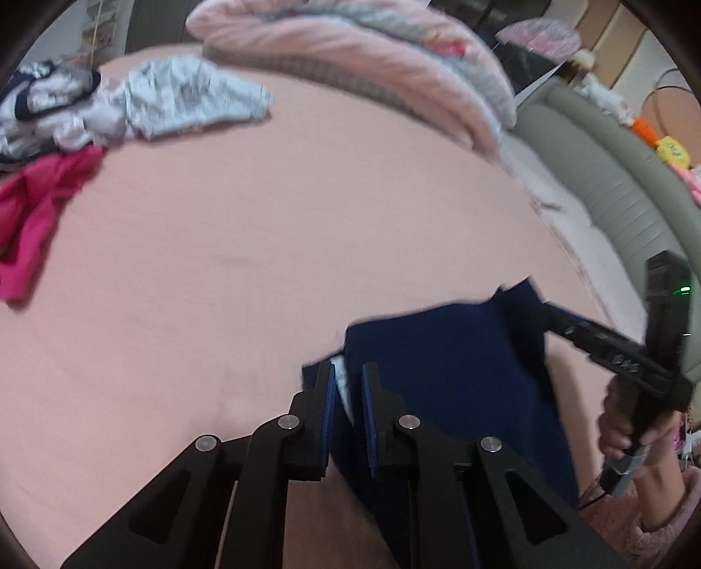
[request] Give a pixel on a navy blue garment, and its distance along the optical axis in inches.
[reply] column 455, row 372, 6.4 in
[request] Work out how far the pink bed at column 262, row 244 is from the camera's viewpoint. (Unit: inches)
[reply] 8.3 in from the camera.
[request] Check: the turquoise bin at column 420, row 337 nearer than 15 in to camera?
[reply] I can't tell, because I don't see any turquoise bin.
